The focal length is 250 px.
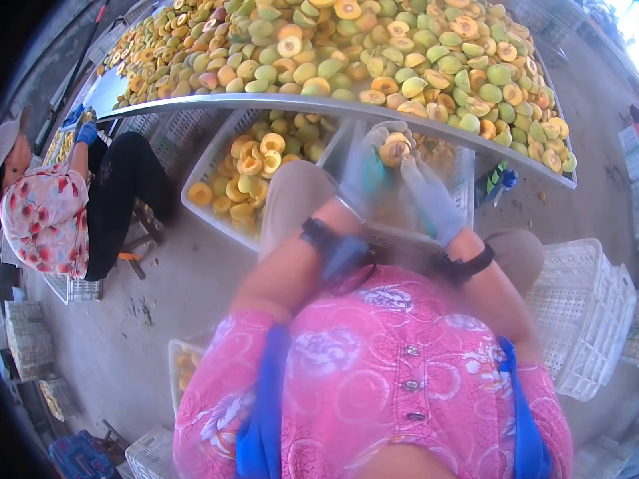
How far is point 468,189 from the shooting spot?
1.851 ft

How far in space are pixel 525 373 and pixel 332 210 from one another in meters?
0.342

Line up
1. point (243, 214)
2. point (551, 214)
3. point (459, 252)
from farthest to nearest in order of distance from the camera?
point (551, 214) > point (243, 214) > point (459, 252)

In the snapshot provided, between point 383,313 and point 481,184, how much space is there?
65.8 cm

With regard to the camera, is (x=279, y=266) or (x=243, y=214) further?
(x=243, y=214)

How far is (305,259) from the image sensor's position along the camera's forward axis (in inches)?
12.83

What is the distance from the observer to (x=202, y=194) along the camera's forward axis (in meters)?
0.648

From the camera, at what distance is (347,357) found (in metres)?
0.190

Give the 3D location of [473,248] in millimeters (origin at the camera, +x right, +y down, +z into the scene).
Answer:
(211, 11, 291)

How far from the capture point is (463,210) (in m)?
0.572

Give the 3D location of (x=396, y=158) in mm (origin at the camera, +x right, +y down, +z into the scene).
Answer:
(116, -125, 349)

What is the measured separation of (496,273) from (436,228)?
11.1cm

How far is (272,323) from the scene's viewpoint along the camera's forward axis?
26.6cm

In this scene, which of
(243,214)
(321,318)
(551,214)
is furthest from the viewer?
(551,214)

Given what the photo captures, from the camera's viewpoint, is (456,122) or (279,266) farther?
(456,122)

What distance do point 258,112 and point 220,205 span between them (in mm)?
341

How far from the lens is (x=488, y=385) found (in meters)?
0.158

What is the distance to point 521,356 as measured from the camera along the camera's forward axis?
0.729 feet

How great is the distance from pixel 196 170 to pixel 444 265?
0.689 meters

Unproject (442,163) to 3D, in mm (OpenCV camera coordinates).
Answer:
(384, -245, 680)

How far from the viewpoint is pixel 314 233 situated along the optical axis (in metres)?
0.334

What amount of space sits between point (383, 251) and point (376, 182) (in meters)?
0.527
